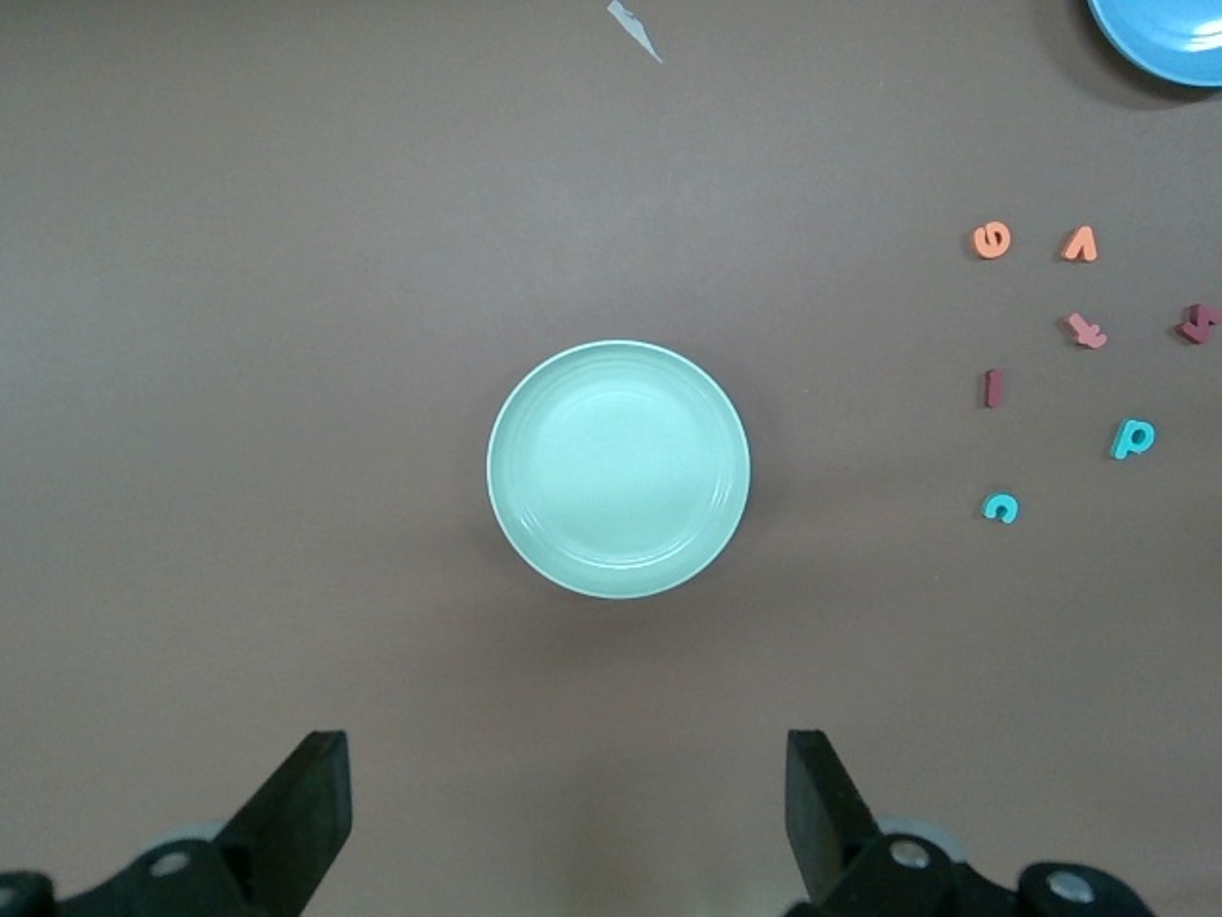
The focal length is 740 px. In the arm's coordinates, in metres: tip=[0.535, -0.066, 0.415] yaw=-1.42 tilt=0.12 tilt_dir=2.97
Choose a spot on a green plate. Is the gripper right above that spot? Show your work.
Green plate: at (617, 449)
Where the gripper would land: (623, 440)
Error right in the picture ~ -0.004 m
Error up in the picture ~ -0.007 m
Picture right, in the arm's axes = (cos(yaw), sin(yaw)) = (cos(-1.42), sin(-1.42)) = (0.150, -0.989)
Picture up, in the arm's axes = (-sin(yaw), cos(yaw)) = (0.989, 0.150)
Move = error right * picture right + error up * picture up = -0.004 * (0.150, -0.989) + (-0.007) * (0.989, 0.150) = (-0.008, 0.003) m
Target = tip + move = (0.535, -0.066) + (-0.008, 0.003) = (0.527, -0.063) m
Length of the move = sqrt((-0.008)**2 + 0.003**2) = 0.009 m
Lined up (within 0.02 m)? 0.009 < 0.02, so yes
